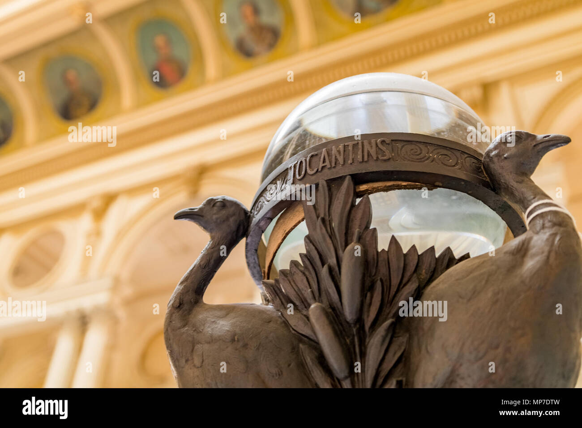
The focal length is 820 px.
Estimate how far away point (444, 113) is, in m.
1.163
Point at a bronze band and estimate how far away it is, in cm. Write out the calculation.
Position in the image: (376, 169)
Edges: (255, 195), (481, 162)
Apparent size = sqrt((481 - 255)^2 + (195 - 162)^2) = 228 px
True size ≈ 29.4 cm
Depth = focal length * true size / apparent size = 820 * 29.4 / 228 = 105.7 cm
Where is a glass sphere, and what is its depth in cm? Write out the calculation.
Position in the image: (393, 116)
Edges: (308, 97), (502, 242)
Apparent size = sqrt((502 - 308)^2 + (242 - 97)^2) = 242 px
True size ≈ 33.7 cm
Depth = focal length * true size / apparent size = 820 * 33.7 / 242 = 114.2 cm
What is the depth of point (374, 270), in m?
1.000
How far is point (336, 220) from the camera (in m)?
1.023
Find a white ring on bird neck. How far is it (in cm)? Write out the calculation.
Position in the image: (547, 210)
Edges: (525, 219), (571, 214)
Apparent size = sqrt((571 - 525)^2 + (219 - 214)^2) = 46 px
True size ≈ 5.3 cm
Depth = focal length * true size / apparent size = 820 * 5.3 / 46 = 94.5 cm
